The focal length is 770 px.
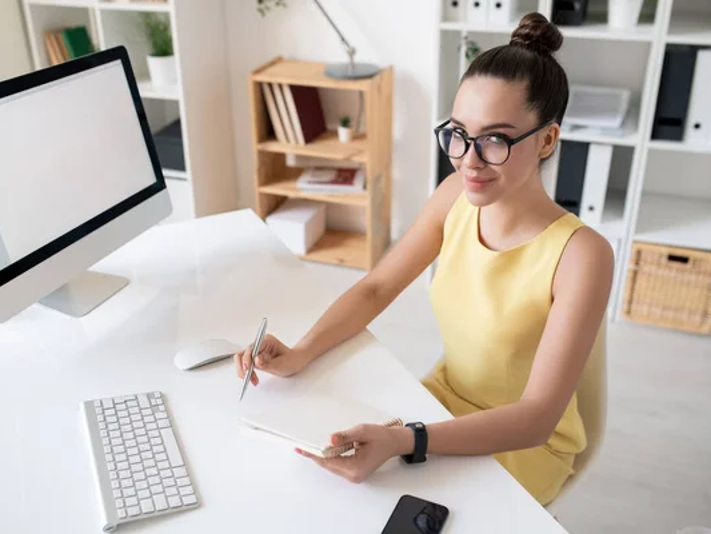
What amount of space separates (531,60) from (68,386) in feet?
3.33

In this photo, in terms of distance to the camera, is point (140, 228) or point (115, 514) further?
point (140, 228)

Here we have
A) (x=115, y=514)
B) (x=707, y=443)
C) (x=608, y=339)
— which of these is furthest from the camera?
(x=608, y=339)

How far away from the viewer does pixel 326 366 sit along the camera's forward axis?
1.45 meters

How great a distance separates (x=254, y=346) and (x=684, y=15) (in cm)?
223

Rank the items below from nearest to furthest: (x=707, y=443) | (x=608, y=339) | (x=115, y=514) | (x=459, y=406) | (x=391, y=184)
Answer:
(x=115, y=514) → (x=459, y=406) → (x=707, y=443) → (x=608, y=339) → (x=391, y=184)

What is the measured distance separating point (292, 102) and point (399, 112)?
0.48 m

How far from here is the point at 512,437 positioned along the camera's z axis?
1268 millimetres

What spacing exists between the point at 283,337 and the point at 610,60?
2029 mm

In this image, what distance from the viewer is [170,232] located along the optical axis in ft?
6.60

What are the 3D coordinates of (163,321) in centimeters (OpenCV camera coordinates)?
(-41, 11, 162)

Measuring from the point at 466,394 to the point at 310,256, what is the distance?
185cm

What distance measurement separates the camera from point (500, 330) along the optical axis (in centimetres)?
147

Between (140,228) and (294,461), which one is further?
(140,228)

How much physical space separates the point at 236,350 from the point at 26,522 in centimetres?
51

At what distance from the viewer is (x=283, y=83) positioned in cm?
307

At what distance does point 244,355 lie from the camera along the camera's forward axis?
1.41m

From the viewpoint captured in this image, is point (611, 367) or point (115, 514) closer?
point (115, 514)

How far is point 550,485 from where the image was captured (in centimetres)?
149

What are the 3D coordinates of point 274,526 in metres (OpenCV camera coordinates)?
(-0.12, 0.37, 1.09)

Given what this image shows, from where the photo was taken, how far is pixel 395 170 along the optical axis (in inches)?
134

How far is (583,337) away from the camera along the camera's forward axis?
1.31m

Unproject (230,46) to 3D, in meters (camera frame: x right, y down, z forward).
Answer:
(-0.56, -0.99, 3.43)
